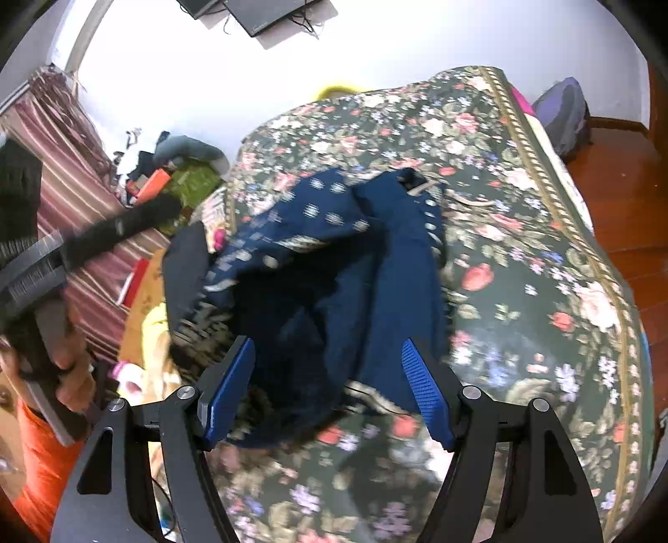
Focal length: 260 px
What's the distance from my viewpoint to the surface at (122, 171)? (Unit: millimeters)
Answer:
1166 mm
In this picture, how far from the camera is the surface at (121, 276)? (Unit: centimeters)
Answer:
140.8 cm
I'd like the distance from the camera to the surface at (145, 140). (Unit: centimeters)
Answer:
112.9 cm
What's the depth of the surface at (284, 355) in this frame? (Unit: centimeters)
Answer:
19.1 cm
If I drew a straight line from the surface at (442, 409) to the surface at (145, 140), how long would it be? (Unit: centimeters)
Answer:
179.2 cm
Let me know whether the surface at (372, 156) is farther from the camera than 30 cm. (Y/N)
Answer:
Y
